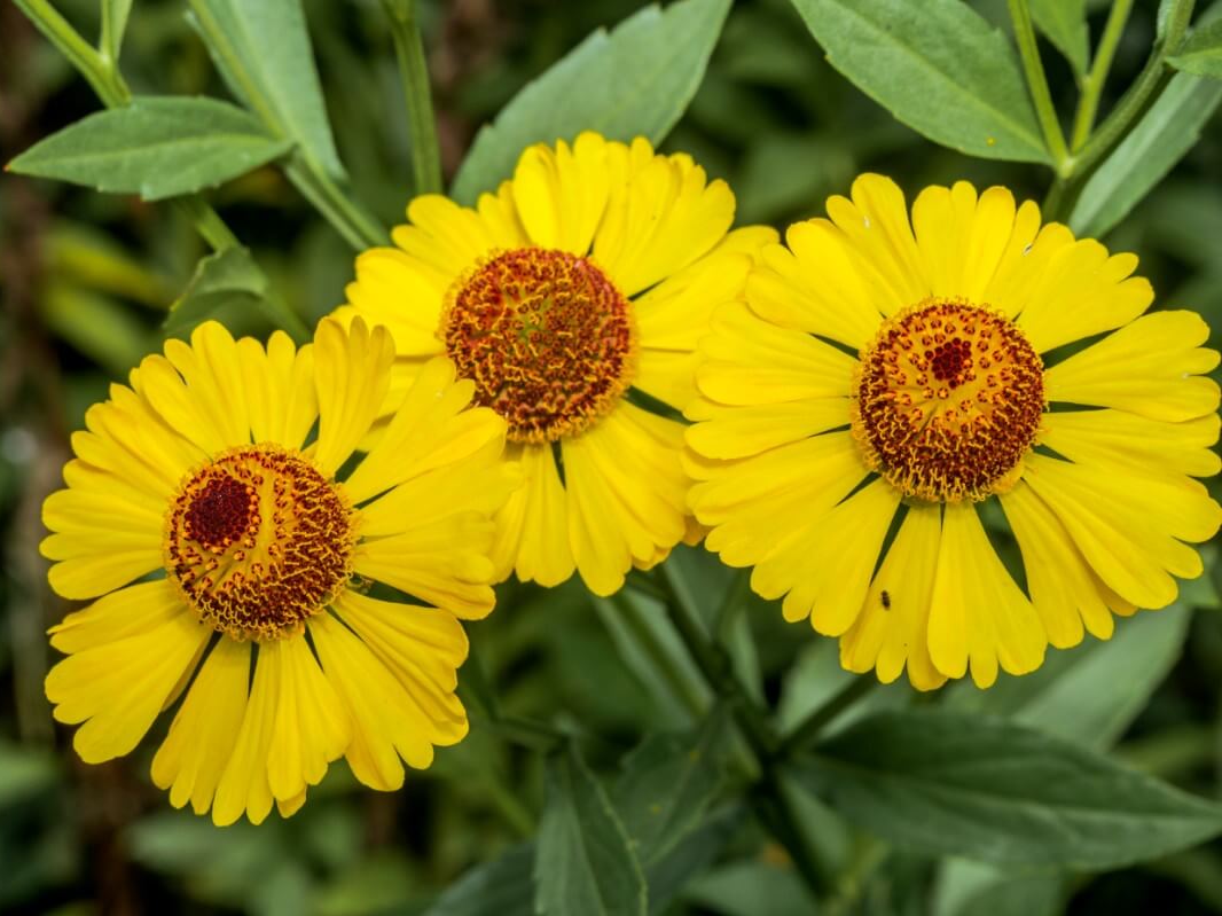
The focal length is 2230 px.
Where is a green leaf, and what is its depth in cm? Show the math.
Pixel: (155, 149)
Opposite edges: (9, 165), (287, 140)
Size in the image = √((287 - 9)² + (165 - 140)²) = 279 px
Actual size ≈ 2.9 cm
Distance = focal length × actual size / size in the image = 2230 × 2.9 / 279 = 23.2 cm
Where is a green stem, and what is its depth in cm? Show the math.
Pixel: (752, 731)
Opposite edges: (664, 564), (823, 897)
Size in the image = √((823 - 664)² + (897 - 564)²) = 369 px
Actual size ≈ 4.4 cm
Distance = focal length × actual size / size in the image = 2230 × 4.4 / 369 = 26.6 cm
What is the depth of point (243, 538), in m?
0.22
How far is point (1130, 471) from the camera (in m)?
0.21
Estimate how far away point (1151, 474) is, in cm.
21.1
